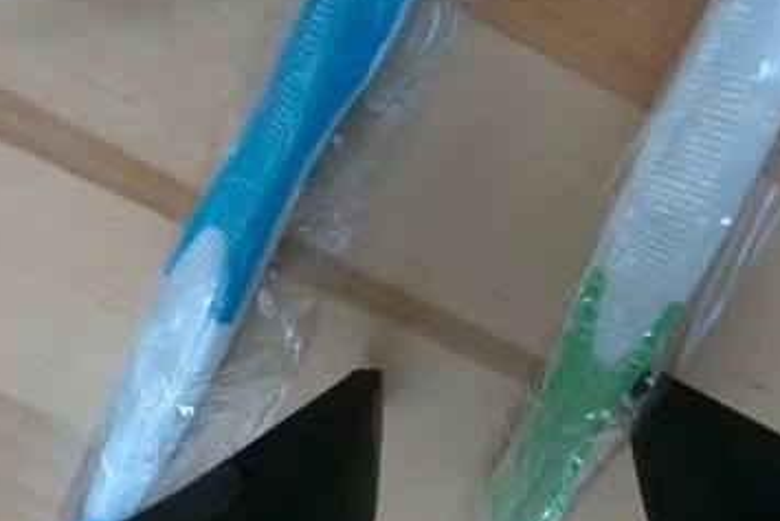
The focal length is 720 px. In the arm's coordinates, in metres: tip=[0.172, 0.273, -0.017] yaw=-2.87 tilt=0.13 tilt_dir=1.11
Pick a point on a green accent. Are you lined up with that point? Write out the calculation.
Green accent: at (574, 429)
Where the gripper would land: (509, 399)
Gap right in the image ~ 0.009 m
Gap up in the image ~ 0.000 m
Image right, in the arm's axes = (cos(yaw), sin(yaw)) = (cos(-2.87), sin(-2.87)) = (-0.963, -0.268)
Image up, in the arm's axes = (-sin(yaw), cos(yaw)) = (0.268, -0.963)
Move = gap right * image right + gap up * image up = 0.009 * (-0.963, -0.268) + 0.000 * (0.268, -0.963) = (-0.009, -0.002) m
New position = tip + move = (0.172, 0.273) + (-0.009, -0.002) = (0.163, 0.271) m
Distance to move = sqrt((-0.009)**2 + (-0.002)**2) = 0.009 m
Lined up (within 0.02 m)? 0.009 < 0.02, so yes
